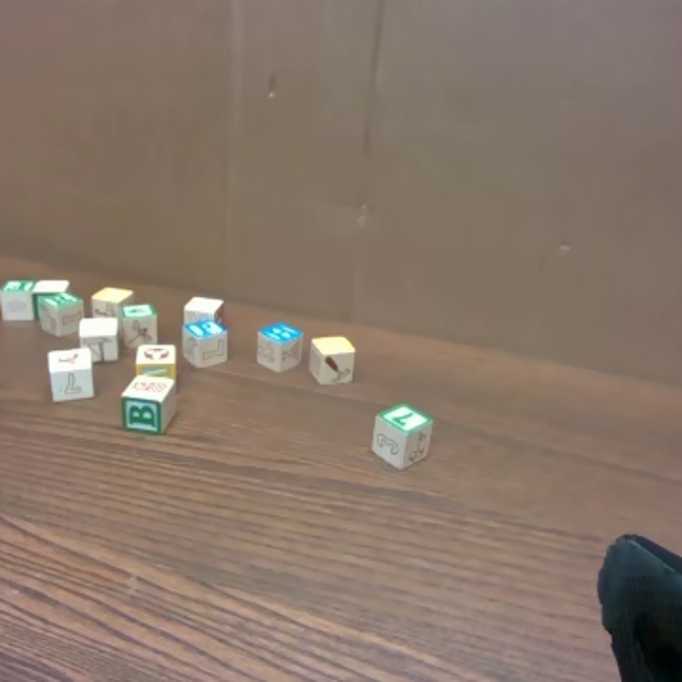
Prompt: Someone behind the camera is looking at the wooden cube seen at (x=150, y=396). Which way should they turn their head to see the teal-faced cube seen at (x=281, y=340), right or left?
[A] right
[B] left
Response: A

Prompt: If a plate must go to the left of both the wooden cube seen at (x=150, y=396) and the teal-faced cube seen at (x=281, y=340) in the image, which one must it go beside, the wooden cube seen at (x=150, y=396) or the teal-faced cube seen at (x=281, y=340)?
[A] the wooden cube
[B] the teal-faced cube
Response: A

